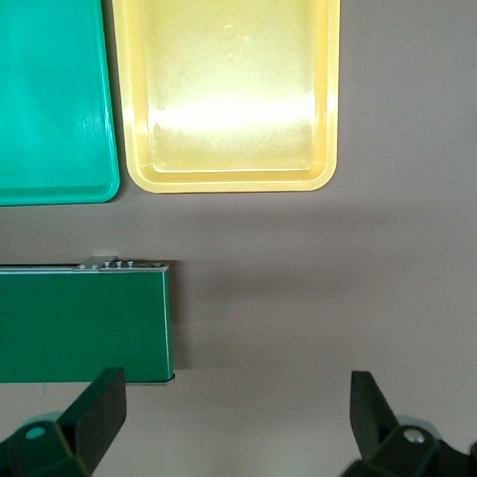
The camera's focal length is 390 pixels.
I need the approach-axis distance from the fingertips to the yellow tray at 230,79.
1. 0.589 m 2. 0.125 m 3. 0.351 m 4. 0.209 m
3
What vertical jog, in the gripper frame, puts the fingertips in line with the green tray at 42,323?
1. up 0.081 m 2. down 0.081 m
2
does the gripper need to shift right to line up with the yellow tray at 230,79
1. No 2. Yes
1
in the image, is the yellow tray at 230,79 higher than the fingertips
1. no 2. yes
2
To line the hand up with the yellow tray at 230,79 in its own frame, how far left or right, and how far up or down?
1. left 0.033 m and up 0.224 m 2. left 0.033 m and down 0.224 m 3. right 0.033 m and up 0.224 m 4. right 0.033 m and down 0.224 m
1
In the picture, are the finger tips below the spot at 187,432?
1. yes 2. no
2
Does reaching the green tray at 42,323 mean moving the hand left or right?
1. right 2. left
2
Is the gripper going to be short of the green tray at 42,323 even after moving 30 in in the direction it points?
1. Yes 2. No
2
